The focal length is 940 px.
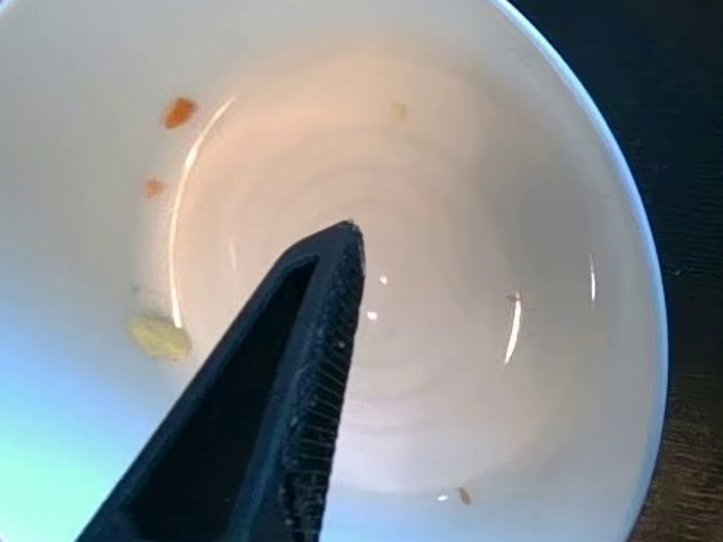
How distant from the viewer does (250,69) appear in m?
0.174

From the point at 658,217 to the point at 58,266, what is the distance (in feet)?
0.348

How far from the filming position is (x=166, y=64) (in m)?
0.172

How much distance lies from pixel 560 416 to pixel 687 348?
25mm

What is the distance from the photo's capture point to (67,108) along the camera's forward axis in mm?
170

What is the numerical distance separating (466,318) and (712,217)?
0.048 m

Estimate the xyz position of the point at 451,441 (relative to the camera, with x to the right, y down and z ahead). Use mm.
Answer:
(17, 32, 175)

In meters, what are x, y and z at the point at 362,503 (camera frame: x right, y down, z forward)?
(0.001, 0.045, 0.183)

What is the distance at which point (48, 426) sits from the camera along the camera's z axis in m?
0.174

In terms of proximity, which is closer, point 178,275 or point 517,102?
point 517,102

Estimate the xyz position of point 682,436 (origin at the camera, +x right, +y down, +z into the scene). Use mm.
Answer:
(58, 30, 162)

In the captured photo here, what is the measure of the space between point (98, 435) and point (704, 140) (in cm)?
11.9

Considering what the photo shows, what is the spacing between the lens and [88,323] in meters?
0.182

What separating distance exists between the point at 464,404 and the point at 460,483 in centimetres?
1.5

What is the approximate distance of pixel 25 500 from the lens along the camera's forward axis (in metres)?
0.169

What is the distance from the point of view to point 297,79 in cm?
17.4

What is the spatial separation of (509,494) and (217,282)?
0.071 meters

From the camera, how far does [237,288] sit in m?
0.190

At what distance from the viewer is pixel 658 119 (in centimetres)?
15.4
